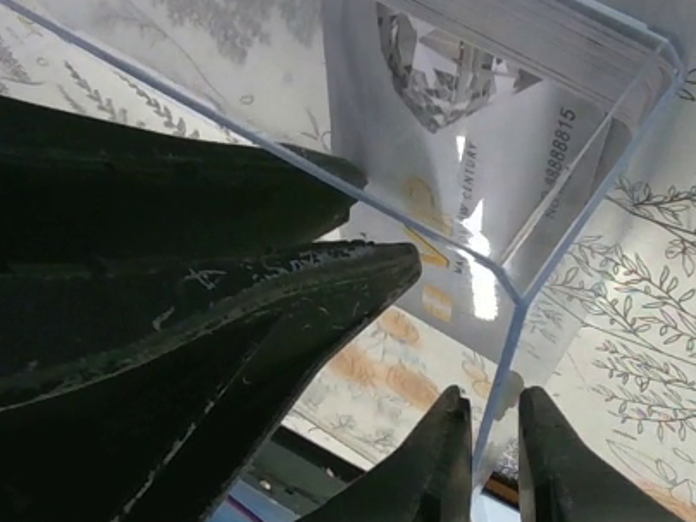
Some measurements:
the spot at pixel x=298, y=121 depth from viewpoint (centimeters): 21
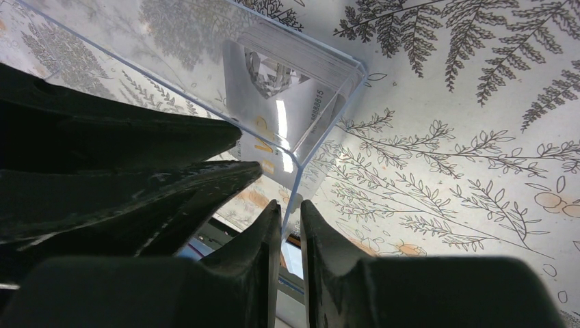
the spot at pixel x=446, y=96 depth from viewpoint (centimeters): 12
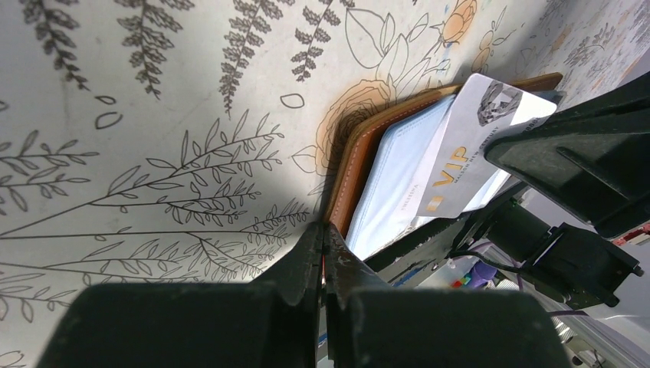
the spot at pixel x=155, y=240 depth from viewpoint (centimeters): 9
